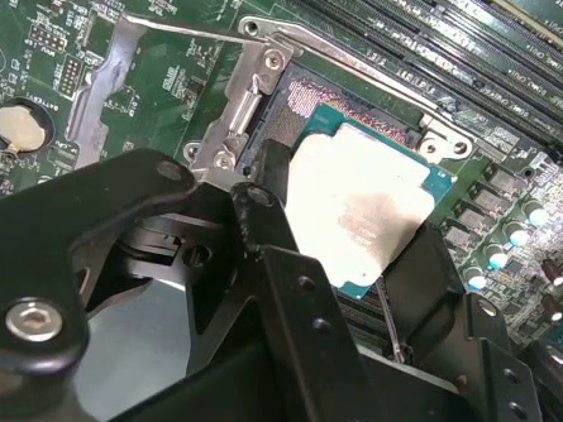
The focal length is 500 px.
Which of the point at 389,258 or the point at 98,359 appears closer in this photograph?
the point at 389,258

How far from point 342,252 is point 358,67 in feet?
0.254

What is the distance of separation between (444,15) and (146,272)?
13.9 cm

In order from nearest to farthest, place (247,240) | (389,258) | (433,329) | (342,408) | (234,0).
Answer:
(342,408) → (247,240) → (433,329) → (389,258) → (234,0)

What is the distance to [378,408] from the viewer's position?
6.7 centimetres

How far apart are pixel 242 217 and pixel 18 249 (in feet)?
0.141

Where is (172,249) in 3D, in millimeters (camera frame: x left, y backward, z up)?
(23, -106, -8)

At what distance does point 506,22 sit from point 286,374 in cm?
16.1

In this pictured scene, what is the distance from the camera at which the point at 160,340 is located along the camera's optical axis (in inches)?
8.46

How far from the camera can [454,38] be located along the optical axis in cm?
18.0

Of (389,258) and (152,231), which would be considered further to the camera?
(389,258)

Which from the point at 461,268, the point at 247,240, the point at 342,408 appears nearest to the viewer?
the point at 342,408

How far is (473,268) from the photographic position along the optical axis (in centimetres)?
23.0

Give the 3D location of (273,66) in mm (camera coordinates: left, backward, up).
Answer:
(3, -188, 53)

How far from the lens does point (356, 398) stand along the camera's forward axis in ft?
0.219

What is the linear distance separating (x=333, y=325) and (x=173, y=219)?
41 millimetres

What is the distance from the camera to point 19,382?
0.189 feet

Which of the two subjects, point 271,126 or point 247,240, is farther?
point 271,126

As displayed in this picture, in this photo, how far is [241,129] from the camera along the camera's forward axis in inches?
7.93

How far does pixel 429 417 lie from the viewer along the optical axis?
80 mm

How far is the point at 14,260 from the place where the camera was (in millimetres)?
69

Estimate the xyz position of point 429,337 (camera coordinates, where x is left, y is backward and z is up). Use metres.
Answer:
(-0.037, -0.121, -0.031)

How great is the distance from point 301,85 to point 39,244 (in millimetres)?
135
